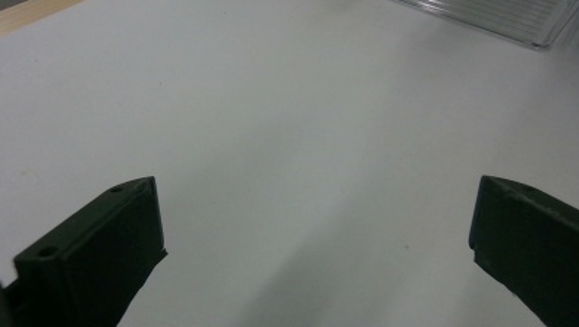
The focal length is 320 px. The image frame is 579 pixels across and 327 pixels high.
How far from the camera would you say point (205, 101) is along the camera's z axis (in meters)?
0.225

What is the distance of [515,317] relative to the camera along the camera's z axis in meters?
0.144

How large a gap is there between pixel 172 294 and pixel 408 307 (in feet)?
0.363

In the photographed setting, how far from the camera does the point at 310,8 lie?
296mm

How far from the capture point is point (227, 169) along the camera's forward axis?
191mm

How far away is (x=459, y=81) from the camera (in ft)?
0.777

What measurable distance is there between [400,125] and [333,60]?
7.9 cm

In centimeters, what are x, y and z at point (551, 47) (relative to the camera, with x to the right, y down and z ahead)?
(21.3, -9.4, 25.6)

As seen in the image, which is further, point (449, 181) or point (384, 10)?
point (384, 10)

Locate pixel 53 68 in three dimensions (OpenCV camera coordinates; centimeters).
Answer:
(-18.3, -7.4, 24.6)

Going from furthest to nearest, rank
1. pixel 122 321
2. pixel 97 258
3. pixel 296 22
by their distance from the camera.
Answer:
1. pixel 296 22
2. pixel 122 321
3. pixel 97 258

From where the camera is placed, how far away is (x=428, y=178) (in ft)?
0.615

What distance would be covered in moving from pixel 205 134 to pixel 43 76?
5.66 inches

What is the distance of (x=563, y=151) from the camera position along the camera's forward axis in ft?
0.649

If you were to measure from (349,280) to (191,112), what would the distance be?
14.9 cm

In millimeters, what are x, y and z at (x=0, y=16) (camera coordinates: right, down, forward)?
(-287, -146, 317)

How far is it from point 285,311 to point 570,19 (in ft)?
1.114

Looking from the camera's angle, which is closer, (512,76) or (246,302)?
(246,302)

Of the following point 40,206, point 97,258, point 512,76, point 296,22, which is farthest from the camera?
point 296,22

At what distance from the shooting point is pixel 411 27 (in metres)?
0.277

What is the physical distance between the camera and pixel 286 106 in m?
0.222

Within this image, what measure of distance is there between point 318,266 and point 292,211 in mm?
33

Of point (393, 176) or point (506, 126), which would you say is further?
point (506, 126)
